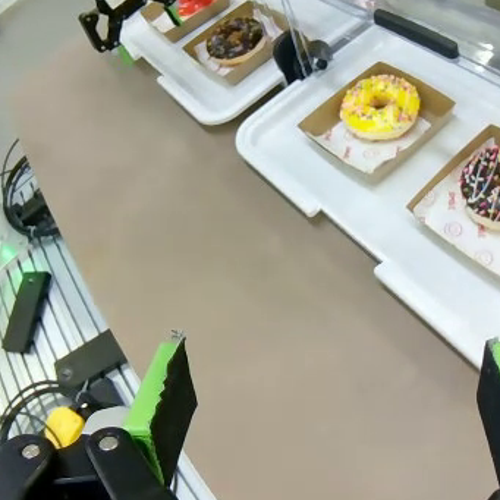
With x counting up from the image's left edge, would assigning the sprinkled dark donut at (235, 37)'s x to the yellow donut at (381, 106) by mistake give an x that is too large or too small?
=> Too small.
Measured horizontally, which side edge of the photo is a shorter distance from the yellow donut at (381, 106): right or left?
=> Right.
